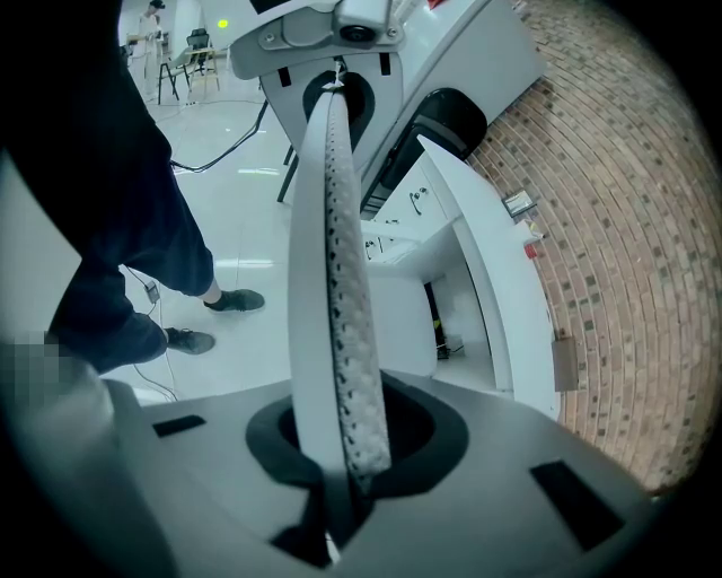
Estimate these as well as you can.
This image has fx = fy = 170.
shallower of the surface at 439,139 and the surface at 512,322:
surface at 512,322
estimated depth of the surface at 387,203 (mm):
758
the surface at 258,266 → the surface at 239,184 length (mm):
641
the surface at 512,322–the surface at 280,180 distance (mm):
1427
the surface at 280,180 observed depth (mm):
1022
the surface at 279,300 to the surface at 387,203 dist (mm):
704
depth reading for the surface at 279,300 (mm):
788
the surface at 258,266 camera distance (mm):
795
